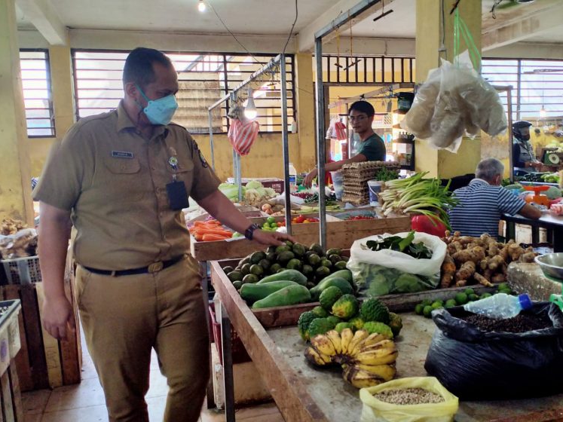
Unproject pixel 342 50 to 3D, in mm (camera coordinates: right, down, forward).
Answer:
(1498, -3942, 11879)

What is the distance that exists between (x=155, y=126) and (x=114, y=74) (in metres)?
9.58

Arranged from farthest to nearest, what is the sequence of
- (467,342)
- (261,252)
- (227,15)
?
(227,15) > (261,252) > (467,342)

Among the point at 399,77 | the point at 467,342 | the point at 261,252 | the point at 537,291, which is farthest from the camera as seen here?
the point at 399,77

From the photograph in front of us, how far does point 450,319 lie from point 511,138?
6.61m

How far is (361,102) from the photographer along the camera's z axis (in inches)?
221

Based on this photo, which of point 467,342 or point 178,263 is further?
point 178,263

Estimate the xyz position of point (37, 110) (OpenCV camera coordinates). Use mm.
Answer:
(-5248, -2164, 10600)

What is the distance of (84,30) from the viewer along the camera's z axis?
34.6 ft

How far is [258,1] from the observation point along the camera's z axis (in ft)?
29.5

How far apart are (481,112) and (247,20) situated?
8.40 m

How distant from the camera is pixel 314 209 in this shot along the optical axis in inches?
221

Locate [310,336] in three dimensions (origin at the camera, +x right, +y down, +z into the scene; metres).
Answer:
(0.11, 0.46, 1.79)

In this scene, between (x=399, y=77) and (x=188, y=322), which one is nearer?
(x=188, y=322)

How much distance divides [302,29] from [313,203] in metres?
6.55

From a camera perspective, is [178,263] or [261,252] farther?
[261,252]

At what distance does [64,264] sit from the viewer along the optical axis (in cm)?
225

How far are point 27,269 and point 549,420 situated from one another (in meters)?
3.82

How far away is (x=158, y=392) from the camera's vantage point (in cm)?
369

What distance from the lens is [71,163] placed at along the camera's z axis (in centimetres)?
218

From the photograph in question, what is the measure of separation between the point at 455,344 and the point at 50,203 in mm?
1751

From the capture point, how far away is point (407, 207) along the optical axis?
4.32 m

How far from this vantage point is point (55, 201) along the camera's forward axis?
216cm
